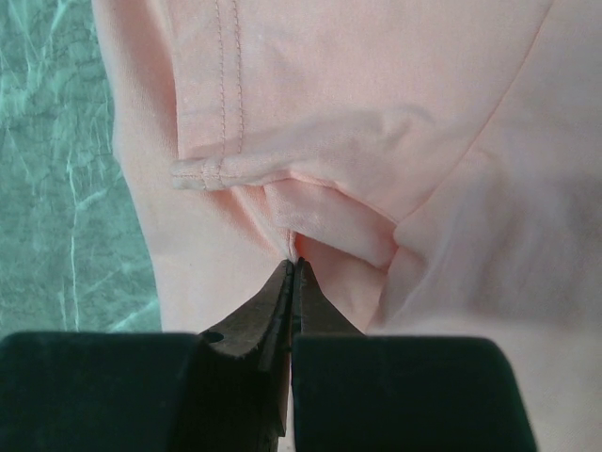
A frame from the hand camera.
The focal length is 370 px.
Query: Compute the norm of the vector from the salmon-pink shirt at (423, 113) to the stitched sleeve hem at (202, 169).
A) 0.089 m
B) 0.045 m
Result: A)
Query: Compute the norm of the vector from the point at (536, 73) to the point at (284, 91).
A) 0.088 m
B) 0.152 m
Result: A)
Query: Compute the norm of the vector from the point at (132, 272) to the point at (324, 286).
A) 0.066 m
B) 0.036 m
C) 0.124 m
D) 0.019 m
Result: C)
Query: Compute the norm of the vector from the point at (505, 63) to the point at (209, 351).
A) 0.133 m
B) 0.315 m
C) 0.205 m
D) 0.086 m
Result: A)
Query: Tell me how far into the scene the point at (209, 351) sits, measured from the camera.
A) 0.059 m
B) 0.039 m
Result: B)
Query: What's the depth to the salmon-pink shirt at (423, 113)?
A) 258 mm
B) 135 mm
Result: B)
